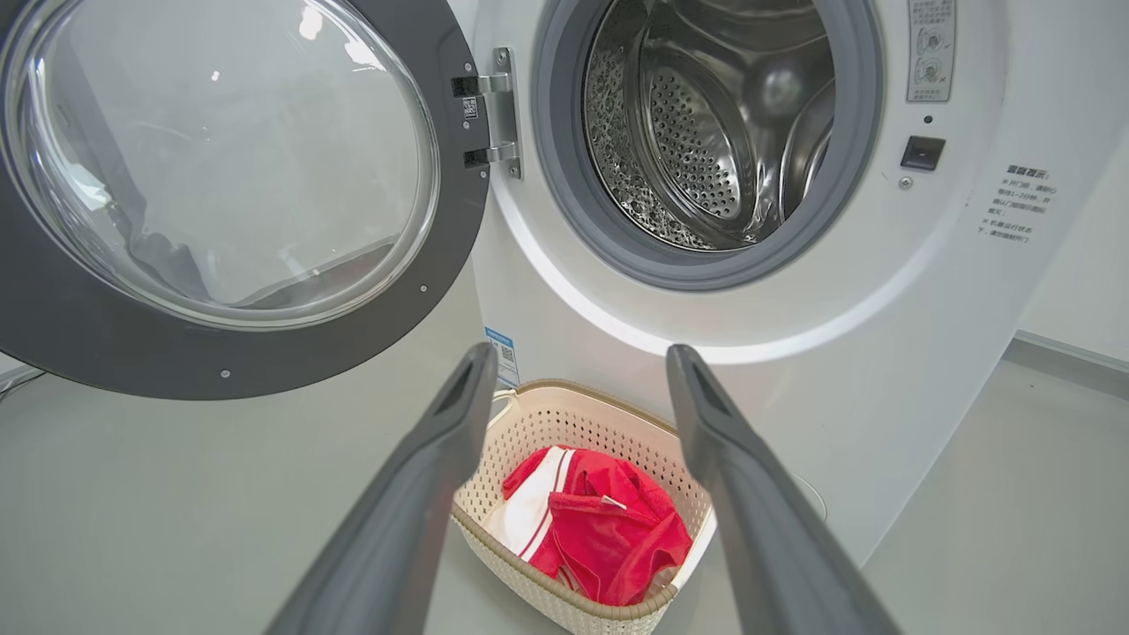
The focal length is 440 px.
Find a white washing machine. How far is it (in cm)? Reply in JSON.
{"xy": [817, 248], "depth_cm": 35.0}
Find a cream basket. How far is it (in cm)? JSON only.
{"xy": [558, 413], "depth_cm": 58.0}
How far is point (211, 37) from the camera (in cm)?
28.3
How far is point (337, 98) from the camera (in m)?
0.35
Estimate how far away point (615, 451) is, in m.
0.56
